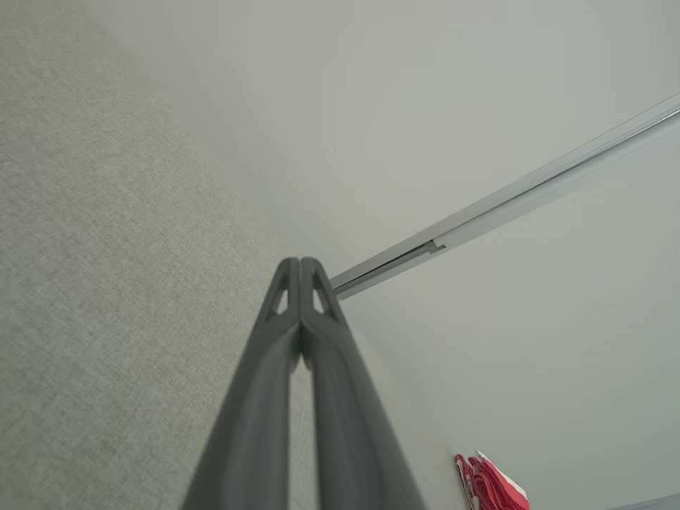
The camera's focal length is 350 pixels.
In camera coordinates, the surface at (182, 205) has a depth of 280 millimeters.
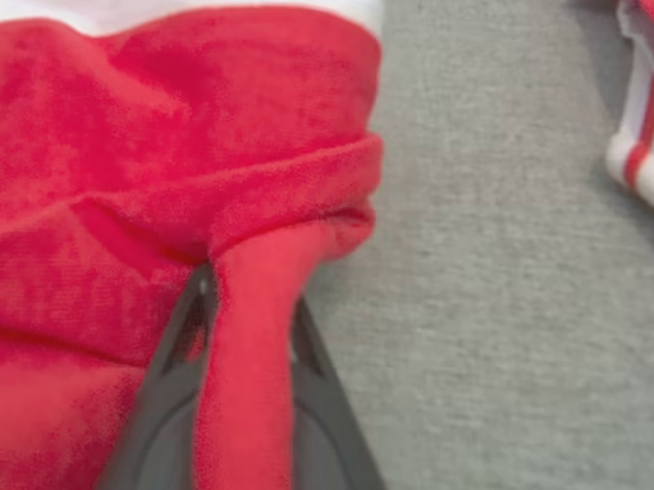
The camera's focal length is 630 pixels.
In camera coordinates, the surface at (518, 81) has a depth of 169 millimeters.
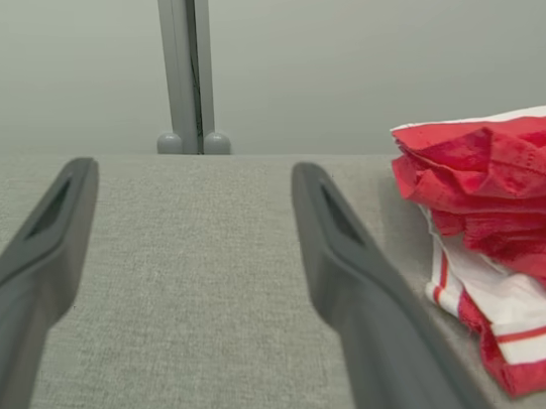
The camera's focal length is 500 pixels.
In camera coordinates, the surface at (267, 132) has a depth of 729 millimeters.
